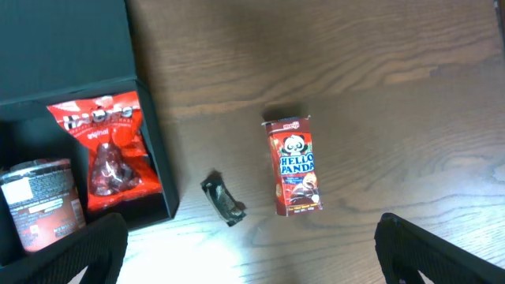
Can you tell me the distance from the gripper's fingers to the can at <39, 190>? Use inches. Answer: Approximately 13.1 in.
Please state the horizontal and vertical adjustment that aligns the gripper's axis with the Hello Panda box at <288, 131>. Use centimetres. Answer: It's 5.4 cm right and 7.2 cm down in the gripper's frame.
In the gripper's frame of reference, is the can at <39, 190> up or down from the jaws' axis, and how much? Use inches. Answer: The up/down move of the end effector in its own frame that lines it up with the can at <39, 190> is 4.4 in down.
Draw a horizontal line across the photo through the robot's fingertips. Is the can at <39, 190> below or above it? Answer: The can at <39, 190> appears above the robot's fingertips in the photo.
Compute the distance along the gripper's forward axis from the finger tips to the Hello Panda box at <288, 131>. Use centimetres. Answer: 27.5 cm from the fingertips.
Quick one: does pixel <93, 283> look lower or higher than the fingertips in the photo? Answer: In the photo, pixel <93, 283> appears lower than the fingertips.
